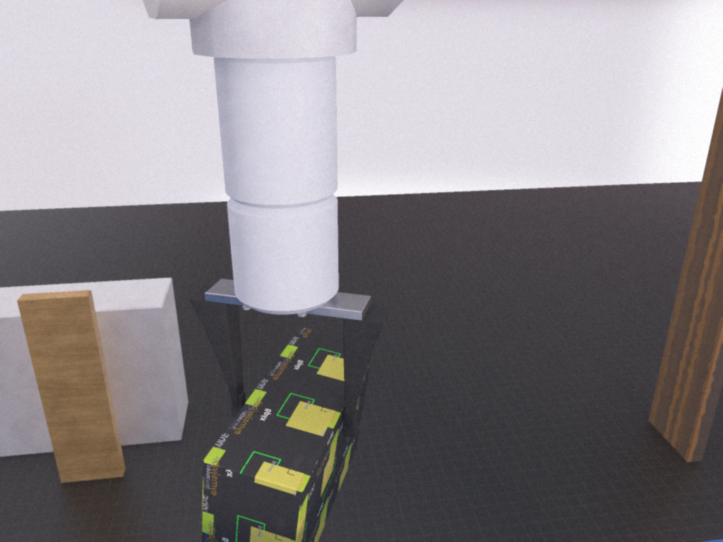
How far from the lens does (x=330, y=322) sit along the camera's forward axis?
2551 mm

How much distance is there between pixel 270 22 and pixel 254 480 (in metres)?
0.232

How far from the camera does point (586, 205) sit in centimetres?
400.9

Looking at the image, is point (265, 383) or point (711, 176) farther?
point (711, 176)

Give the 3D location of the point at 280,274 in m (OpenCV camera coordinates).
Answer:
(-0.044, 0.002, 0.339)

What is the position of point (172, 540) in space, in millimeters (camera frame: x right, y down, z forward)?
(-459, 655, 1517)

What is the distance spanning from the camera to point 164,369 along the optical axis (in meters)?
1.758

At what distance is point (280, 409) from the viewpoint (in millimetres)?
387

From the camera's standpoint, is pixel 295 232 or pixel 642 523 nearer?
pixel 295 232

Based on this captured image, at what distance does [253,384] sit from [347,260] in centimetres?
115.2

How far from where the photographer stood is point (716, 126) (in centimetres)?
157.2

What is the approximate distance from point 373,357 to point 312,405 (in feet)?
6.292

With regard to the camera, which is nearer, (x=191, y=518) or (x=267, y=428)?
(x=267, y=428)

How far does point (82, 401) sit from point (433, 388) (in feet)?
3.567

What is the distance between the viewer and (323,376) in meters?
0.424

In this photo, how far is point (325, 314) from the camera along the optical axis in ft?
1.192

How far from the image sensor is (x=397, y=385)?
83.76 inches

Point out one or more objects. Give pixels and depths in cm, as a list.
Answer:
- box (283, 449): 35.5 cm
